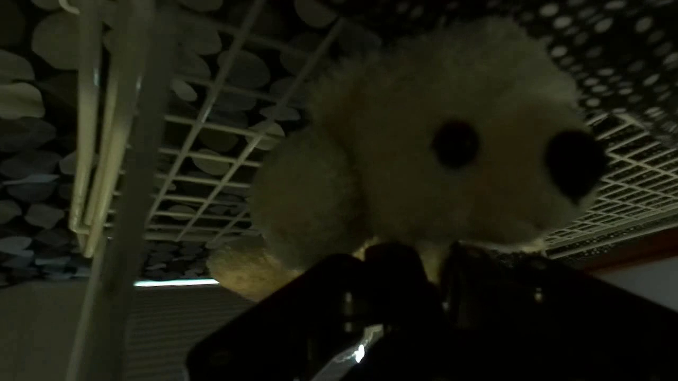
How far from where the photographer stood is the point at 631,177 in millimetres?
348

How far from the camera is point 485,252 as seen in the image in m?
0.13

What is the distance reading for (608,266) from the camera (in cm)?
112.3

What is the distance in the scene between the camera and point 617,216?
1.493 ft

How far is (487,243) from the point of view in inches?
4.91

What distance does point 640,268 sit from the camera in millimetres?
1072

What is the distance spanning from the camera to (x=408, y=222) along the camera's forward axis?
5.07 inches

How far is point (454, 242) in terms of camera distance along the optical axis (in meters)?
0.13

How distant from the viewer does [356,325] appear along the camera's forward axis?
12.3 centimetres
